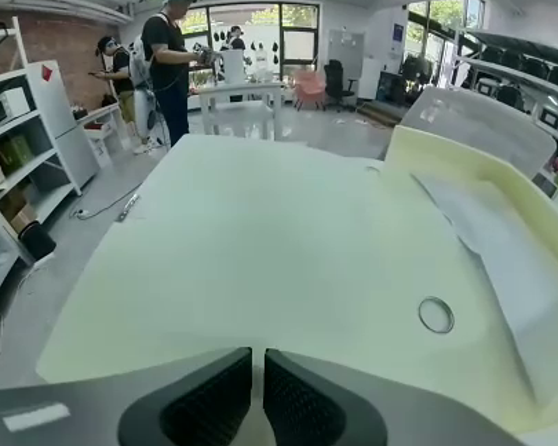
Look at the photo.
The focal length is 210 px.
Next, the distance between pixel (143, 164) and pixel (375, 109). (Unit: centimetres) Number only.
467
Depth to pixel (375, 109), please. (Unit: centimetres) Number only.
428
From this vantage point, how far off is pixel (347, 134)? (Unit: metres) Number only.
3.16
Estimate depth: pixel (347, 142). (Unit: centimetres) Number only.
284
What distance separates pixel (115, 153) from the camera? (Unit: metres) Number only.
2.70
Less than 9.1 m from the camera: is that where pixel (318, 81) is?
Yep.
